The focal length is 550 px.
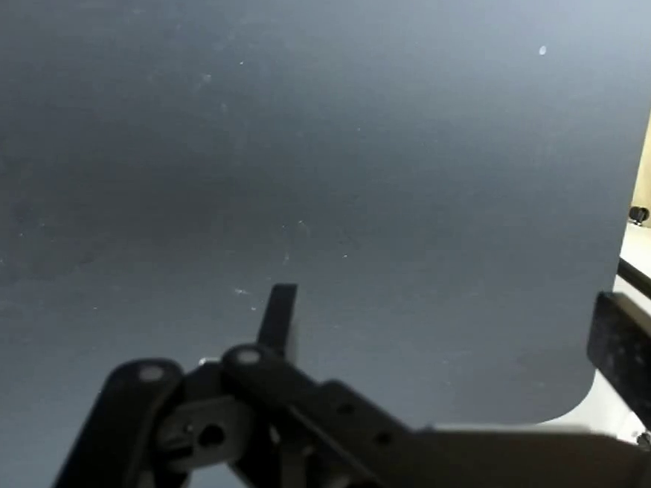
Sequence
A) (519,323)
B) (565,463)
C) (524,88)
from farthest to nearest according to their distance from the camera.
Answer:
(519,323) > (524,88) > (565,463)

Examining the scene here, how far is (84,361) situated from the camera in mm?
524

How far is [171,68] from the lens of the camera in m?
0.433

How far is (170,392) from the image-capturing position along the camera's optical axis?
0.103m

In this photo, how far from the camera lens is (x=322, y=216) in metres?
0.524

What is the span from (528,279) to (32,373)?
1.729ft

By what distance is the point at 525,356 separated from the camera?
2.250ft

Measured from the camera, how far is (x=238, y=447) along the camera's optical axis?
0.385 ft

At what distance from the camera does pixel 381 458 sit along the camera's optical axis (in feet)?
0.261

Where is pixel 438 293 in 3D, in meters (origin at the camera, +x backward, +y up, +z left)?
(-0.604, -0.055, -0.126)

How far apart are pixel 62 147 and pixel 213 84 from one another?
12.8cm

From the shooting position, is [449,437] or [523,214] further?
[523,214]

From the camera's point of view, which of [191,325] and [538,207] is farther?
[538,207]

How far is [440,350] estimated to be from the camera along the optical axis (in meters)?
0.641

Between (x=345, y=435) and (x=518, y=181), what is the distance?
531mm

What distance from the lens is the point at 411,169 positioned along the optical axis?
1.730 feet

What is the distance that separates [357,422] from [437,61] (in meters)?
0.455

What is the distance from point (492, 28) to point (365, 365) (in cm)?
37.3

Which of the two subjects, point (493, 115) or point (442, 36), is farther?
point (493, 115)

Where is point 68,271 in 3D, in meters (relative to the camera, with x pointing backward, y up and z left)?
(-0.482, -0.024, 0.223)

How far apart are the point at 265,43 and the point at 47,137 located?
0.185 m

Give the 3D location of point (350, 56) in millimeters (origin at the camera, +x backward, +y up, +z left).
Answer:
(-465, 159, -21)

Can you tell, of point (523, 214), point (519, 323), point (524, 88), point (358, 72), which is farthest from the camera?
point (519, 323)
